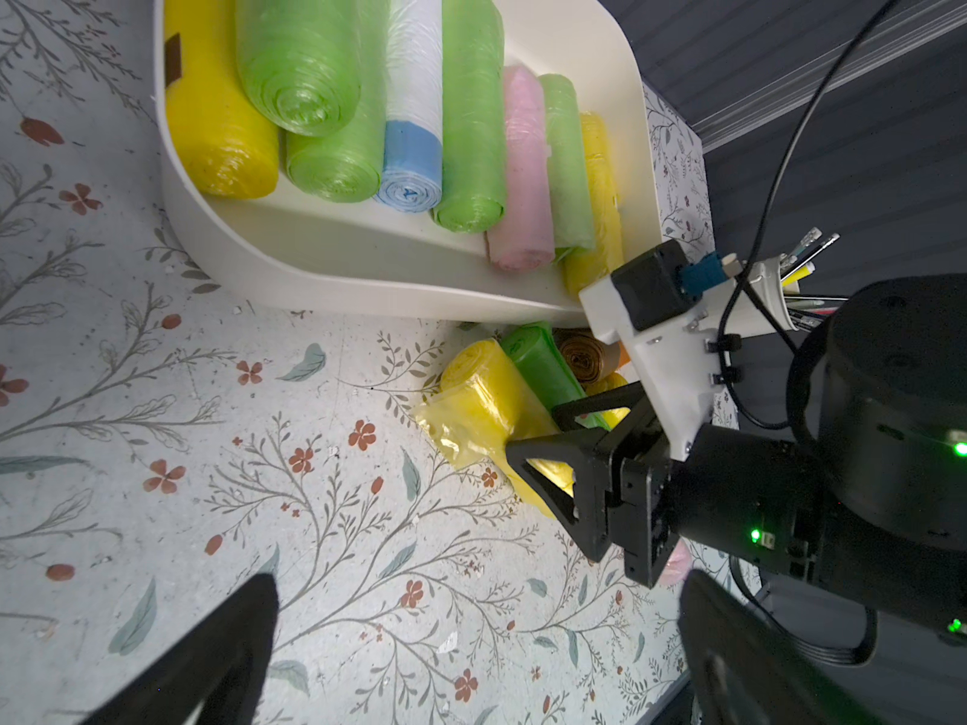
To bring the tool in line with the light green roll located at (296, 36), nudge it left.
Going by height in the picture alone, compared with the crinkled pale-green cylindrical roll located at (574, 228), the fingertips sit lower.
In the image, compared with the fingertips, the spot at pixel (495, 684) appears lower.
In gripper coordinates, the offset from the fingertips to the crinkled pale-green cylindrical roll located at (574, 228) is 0.08 metres to the right, 0.03 metres up and 0.27 metres forward.
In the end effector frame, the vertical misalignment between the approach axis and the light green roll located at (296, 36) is 0.12 metres up.
